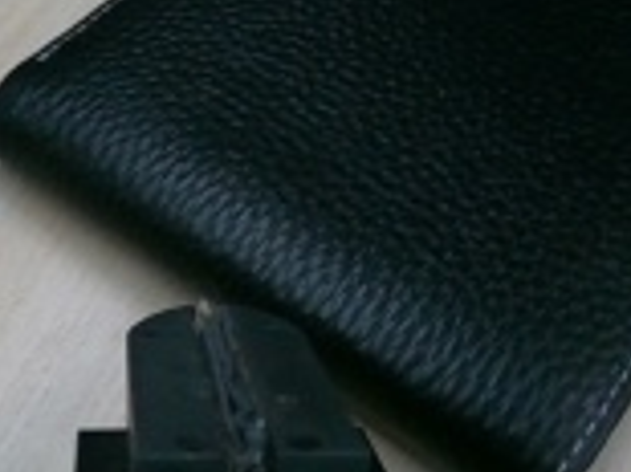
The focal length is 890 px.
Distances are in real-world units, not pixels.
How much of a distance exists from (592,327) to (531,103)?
0.127 feet

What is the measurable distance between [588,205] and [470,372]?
0.113 ft

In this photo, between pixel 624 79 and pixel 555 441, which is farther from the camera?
pixel 624 79

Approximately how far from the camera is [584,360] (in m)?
0.127

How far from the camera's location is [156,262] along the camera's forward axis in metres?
0.134

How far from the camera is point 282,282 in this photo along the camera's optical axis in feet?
0.410

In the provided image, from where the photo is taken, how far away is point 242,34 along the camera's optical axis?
148mm

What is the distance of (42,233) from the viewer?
0.448 feet

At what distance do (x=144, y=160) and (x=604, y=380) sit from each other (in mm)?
71

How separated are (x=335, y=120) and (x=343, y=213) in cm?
1.7

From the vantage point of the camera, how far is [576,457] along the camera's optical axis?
0.119 m

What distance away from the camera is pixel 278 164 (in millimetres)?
136

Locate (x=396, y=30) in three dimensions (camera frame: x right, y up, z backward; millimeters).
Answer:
(12, 33, -154)

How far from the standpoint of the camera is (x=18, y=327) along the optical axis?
5.01 inches

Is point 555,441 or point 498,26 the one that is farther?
point 498,26

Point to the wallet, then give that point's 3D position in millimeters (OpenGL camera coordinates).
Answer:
[437,136], at (18, 15, -143)

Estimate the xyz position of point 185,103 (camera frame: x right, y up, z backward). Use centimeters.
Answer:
(-2.1, 2.1, -13.9)
